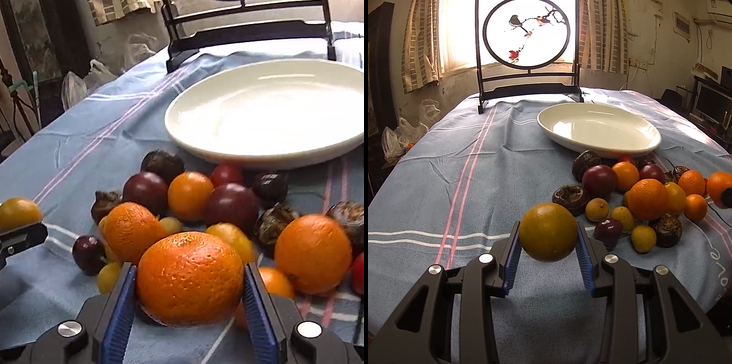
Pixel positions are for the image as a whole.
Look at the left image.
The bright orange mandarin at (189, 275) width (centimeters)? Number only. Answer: 3.9
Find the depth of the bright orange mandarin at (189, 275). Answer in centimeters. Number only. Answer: 10.3
